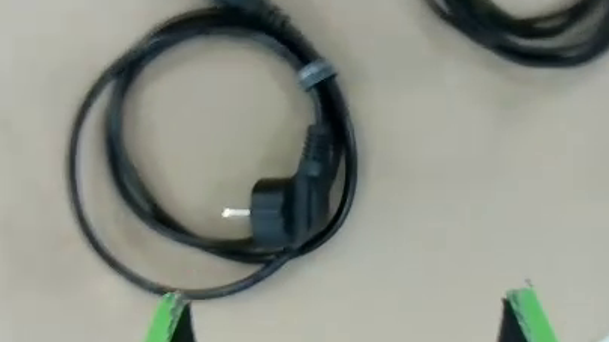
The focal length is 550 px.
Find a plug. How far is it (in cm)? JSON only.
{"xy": [287, 211], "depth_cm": 27.4}
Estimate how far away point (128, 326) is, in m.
0.312
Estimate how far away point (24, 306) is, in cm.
30.8
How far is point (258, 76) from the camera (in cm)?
30.0
